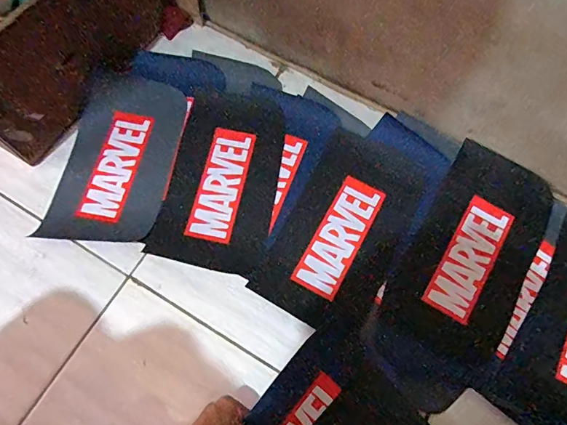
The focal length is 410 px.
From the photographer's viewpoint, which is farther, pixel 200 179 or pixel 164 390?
pixel 200 179

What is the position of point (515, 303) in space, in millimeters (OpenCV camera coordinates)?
(294, 115, 523)

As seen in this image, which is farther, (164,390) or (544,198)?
(544,198)

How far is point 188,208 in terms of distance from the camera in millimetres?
559

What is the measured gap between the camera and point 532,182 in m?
0.575

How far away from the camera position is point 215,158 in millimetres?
592

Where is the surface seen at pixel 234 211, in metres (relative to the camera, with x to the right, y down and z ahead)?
(-0.066, -0.002, 0.563)

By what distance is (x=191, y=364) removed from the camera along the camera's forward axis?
0.504m

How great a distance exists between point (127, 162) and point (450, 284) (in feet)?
1.545

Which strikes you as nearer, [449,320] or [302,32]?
[449,320]

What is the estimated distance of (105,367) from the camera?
50.3 cm

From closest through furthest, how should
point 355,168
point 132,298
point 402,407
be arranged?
1. point 402,407
2. point 132,298
3. point 355,168

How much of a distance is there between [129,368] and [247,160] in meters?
0.314

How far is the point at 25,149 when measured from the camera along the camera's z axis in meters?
0.572

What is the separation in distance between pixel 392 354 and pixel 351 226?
16.9cm

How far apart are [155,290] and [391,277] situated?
0.303m

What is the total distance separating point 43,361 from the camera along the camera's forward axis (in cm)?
50.1

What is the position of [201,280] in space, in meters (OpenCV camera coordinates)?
(-0.103, 0.085, 0.521)

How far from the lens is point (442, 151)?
581mm

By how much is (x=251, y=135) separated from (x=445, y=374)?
405mm

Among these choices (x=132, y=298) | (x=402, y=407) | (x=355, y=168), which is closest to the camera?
(x=402, y=407)

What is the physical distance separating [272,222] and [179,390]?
0.777 ft

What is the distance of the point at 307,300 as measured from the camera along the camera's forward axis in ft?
1.697
